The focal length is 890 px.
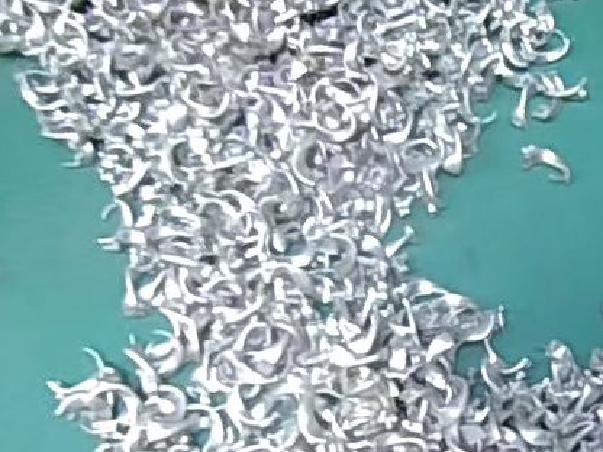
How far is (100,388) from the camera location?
0.320m

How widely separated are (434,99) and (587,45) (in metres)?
0.063

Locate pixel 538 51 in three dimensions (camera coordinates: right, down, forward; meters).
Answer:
(0.088, -0.066, 0.329)

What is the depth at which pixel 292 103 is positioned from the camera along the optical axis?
0.340 m

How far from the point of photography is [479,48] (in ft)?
1.083

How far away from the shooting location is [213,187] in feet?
1.093

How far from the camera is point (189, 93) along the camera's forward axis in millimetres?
345

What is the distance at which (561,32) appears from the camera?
33.1cm

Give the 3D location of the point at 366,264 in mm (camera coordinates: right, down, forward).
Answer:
(22, 13, 305)

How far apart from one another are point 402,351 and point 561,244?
7.0 cm

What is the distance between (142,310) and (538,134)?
15.2cm

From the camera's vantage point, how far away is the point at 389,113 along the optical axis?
1.066 ft

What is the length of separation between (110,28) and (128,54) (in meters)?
0.013

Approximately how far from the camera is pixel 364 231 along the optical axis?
316 mm

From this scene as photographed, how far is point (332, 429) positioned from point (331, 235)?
2.64 inches

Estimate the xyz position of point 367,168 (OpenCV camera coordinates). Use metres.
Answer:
(0.024, -0.020, 0.320)

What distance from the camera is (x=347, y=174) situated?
32.1cm
